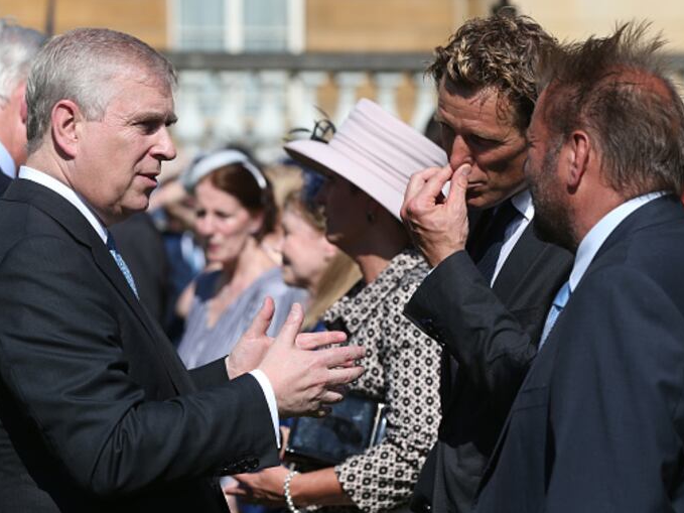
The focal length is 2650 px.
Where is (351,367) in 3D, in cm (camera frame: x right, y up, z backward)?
(2, -25, -606)

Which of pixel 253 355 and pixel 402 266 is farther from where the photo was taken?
pixel 402 266

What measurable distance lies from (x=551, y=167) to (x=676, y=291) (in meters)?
0.49

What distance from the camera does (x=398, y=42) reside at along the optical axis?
2804 cm

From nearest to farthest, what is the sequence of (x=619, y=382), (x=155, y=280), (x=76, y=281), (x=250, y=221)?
(x=619, y=382), (x=76, y=281), (x=250, y=221), (x=155, y=280)

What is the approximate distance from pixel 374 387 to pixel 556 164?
8.64 feet

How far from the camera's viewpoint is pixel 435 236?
6.09 m

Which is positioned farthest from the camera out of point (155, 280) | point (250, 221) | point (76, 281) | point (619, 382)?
point (155, 280)

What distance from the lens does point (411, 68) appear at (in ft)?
75.2

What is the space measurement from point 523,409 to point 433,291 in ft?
3.16

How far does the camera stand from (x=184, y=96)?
73.5 ft

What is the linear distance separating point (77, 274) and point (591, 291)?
1276 millimetres

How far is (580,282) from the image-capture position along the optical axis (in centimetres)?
489

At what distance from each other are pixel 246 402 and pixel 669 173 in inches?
46.0

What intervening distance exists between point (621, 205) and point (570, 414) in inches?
19.0

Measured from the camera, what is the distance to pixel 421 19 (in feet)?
92.4

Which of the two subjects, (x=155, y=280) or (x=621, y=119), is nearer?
(x=621, y=119)

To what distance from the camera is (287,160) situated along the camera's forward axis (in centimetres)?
1379

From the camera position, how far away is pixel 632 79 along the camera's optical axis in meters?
5.05

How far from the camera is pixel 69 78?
5843mm

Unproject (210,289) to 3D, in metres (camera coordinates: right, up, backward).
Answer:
(-0.62, -0.16, -12.52)

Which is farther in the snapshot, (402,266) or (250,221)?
(250,221)

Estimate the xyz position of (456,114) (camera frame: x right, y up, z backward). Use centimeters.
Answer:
(28, 34, -642)
